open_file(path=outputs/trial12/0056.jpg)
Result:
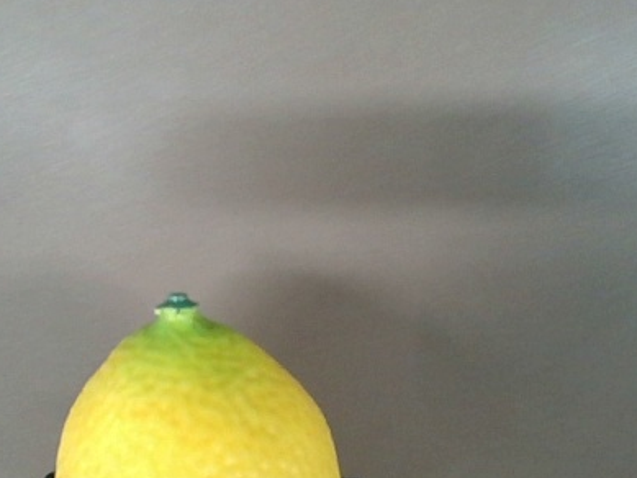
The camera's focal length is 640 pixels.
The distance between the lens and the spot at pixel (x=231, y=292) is 21 cm.
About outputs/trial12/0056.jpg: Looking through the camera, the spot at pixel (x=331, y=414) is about 22 cm away.
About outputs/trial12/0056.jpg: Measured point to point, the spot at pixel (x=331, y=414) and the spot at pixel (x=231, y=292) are 6 cm apart.
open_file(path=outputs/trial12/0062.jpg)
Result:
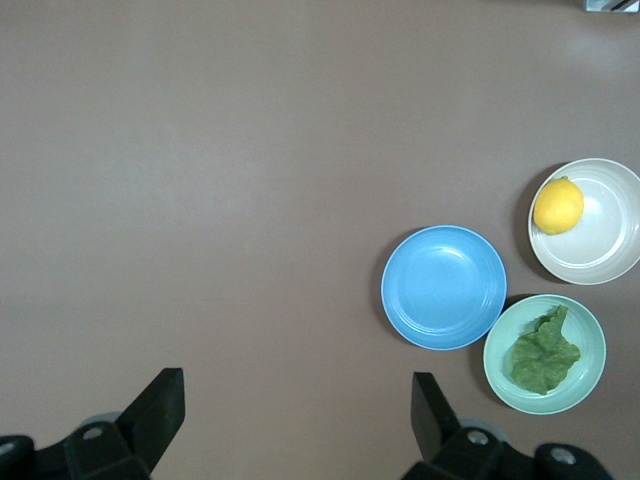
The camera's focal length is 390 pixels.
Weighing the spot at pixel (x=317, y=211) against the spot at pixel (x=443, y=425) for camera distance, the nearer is the spot at pixel (x=443, y=425).
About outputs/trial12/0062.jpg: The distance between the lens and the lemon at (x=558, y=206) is 57 cm.
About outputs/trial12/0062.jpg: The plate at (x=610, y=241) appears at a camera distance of 62 cm.
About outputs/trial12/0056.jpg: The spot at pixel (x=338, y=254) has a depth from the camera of 21 cm.
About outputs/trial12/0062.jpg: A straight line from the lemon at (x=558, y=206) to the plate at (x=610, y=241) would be 13 cm long.
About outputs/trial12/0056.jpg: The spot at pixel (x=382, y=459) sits 22 cm from the camera.
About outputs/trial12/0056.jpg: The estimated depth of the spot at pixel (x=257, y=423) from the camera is 12 cm.
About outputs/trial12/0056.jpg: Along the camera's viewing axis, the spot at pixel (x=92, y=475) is 11 cm out.
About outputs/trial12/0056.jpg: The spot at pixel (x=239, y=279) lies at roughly 21 cm from the camera.
